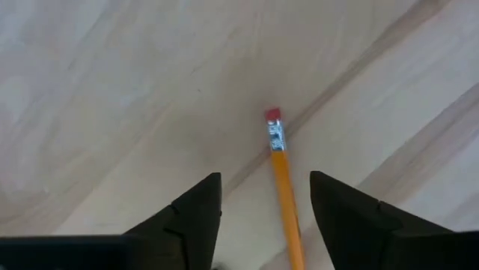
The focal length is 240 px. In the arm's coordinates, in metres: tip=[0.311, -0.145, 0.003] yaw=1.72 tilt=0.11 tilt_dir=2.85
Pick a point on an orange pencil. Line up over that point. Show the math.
Orange pencil: pixel (282, 176)
Spot straight below the gripper: (260, 170)
Offset right in the image ≈ 0.011 m
Offset up in the image ≈ -0.003 m
Image right, in the arm's axes = (cos(yaw), sin(yaw)) = (cos(1.72), sin(1.72)) = (-0.149, 0.989)
Image up, in the arm's axes = (-sin(yaw), cos(yaw)) = (-0.989, -0.149)
Move = offset right × image right + offset up × image up = 0.011 × (-0.149, 0.989) + (-0.003) × (-0.989, -0.149) = (0.001, 0.011) m
Goal = tip + move = (0.311, -0.145) + (0.001, 0.011) = (0.312, -0.134) m
Distance to move = √(0.001² + 0.011²) = 0.011 m
Lined up before moving (within 0.02 m)? 0.011 < 0.02, so yes
